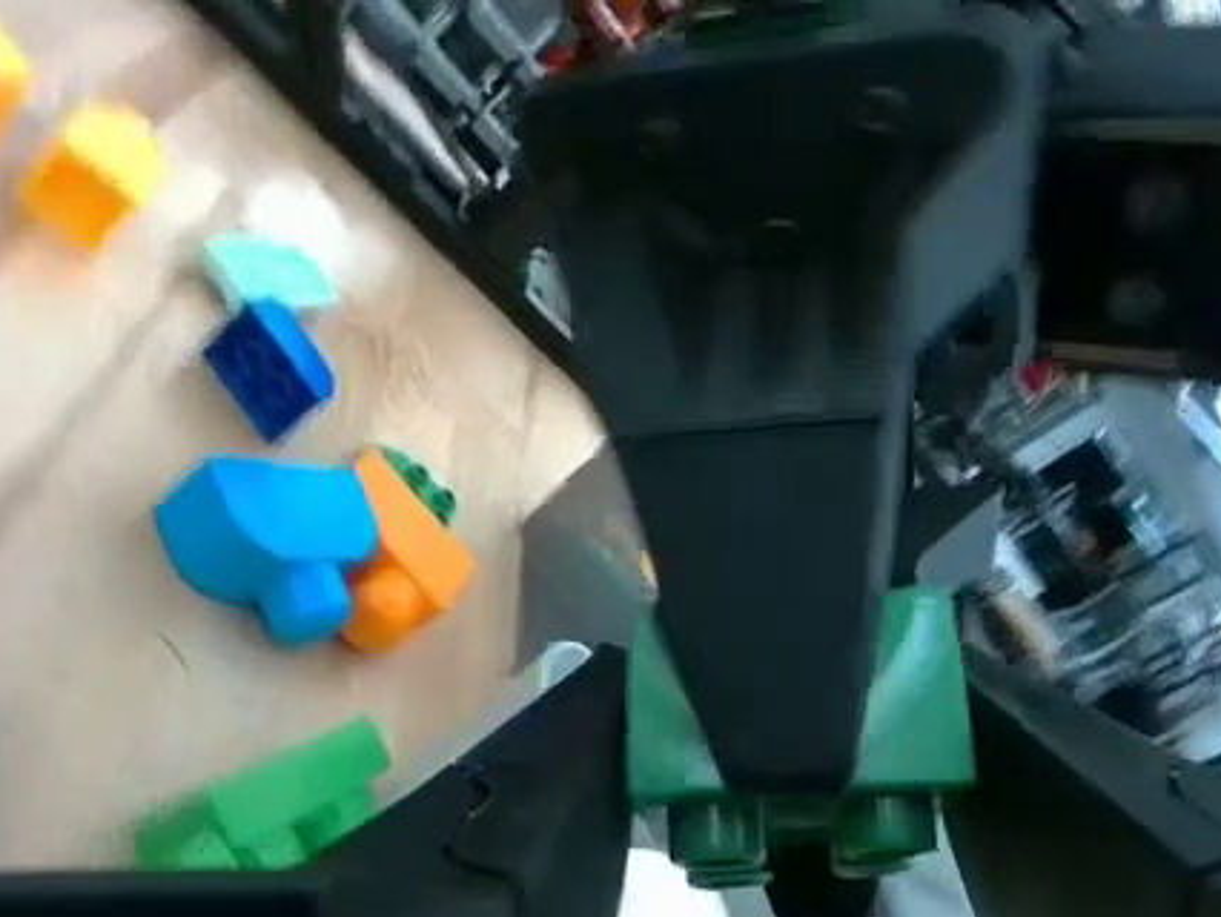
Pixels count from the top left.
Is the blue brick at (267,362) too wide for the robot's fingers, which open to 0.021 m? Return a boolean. true
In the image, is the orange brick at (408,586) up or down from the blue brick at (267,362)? down
